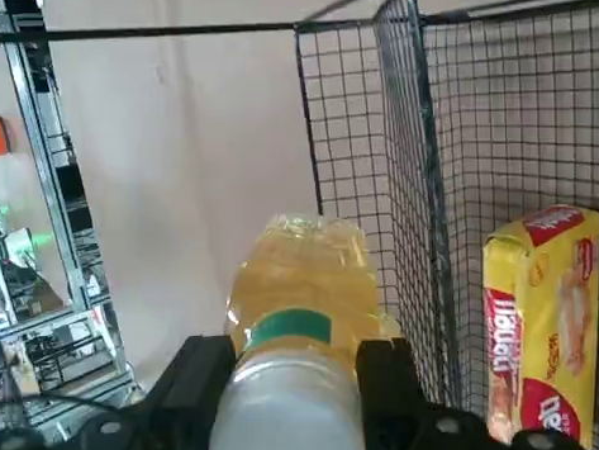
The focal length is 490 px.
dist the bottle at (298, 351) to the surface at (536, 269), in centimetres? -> ~22.2 cm
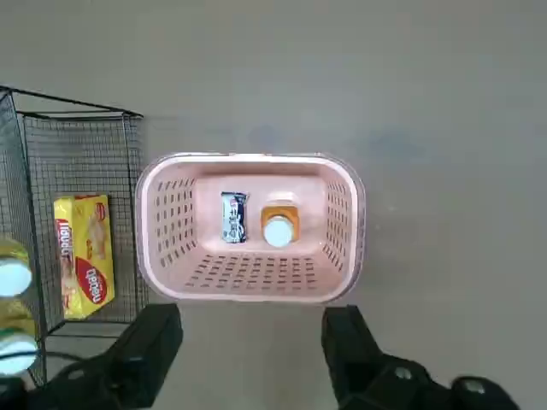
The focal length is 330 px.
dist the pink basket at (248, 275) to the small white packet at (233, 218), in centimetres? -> ~11.1 cm
